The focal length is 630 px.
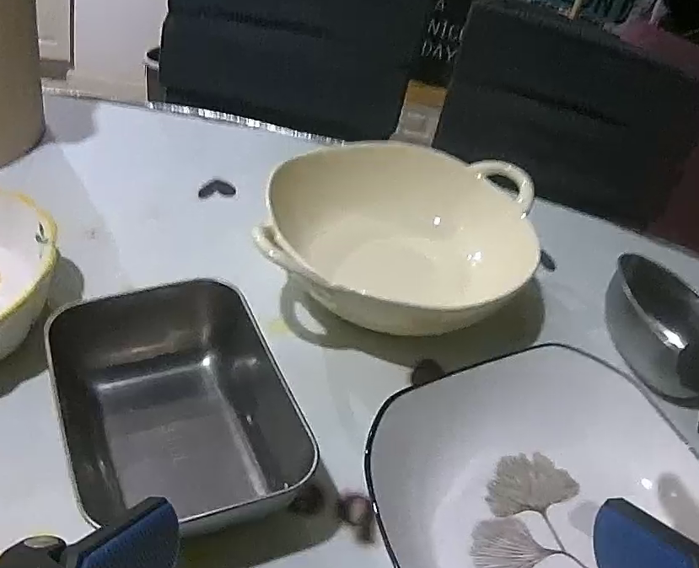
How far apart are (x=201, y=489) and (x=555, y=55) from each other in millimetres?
766

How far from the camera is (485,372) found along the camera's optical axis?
0.34 m

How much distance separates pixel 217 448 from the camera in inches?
12.51

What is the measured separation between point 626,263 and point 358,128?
0.58 m

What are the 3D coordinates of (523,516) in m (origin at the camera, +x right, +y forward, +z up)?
(0.093, 0.314, -0.124)

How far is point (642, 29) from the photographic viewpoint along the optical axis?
1.61m

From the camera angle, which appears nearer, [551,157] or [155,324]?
[155,324]

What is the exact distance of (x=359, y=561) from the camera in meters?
0.28

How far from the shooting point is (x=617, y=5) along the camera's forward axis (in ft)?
5.69

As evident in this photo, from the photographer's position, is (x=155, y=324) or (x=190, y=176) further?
(x=190, y=176)

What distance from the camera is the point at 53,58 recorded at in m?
2.27

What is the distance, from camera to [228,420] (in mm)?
332

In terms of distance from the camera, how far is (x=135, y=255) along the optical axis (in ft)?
1.39

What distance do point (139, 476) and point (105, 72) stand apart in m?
2.31

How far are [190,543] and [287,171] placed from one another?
25.5 centimetres

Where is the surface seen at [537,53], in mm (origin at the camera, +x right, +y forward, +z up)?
(258, 823, 332)

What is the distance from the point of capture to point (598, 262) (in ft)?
1.71

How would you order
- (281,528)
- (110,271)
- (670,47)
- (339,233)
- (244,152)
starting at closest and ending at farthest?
(281,528)
(110,271)
(339,233)
(244,152)
(670,47)

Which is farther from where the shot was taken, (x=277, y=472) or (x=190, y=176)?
(x=190, y=176)

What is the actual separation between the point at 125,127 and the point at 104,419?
1.104 feet

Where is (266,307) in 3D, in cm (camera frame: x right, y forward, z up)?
(-5.4, 40.7, -1.5)

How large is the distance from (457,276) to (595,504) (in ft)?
0.64

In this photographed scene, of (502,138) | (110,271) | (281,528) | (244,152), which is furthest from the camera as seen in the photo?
(502,138)
